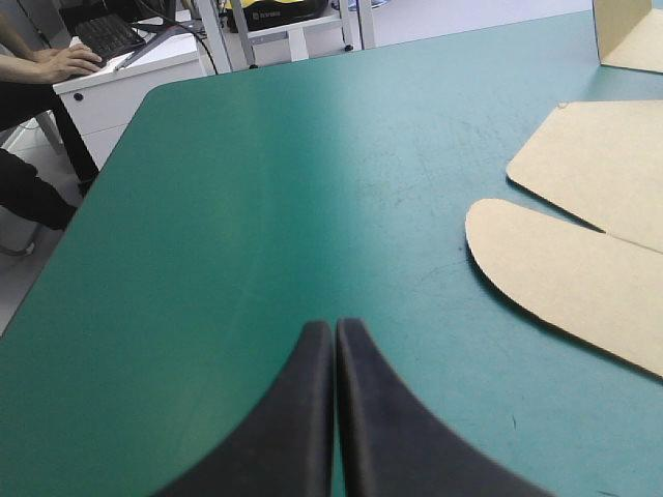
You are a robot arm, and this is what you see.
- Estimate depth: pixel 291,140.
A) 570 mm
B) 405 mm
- A
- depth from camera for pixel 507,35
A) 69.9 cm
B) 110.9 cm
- A
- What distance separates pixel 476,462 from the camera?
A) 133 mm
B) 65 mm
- B
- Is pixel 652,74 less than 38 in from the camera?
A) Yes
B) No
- A
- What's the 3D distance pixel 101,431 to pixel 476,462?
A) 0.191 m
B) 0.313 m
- B
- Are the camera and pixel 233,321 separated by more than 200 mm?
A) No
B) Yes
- B
